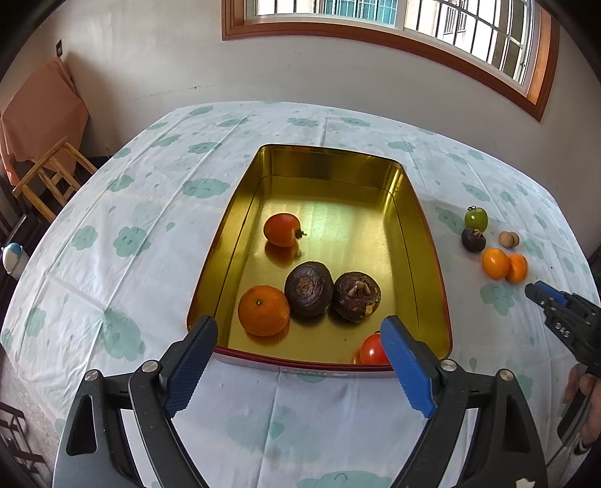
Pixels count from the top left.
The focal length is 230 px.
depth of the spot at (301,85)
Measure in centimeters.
79.0
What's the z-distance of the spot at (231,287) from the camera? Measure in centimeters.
19.0
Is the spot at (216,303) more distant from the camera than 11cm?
Yes.
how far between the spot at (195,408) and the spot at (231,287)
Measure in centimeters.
10.5
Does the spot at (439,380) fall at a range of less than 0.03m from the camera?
No.
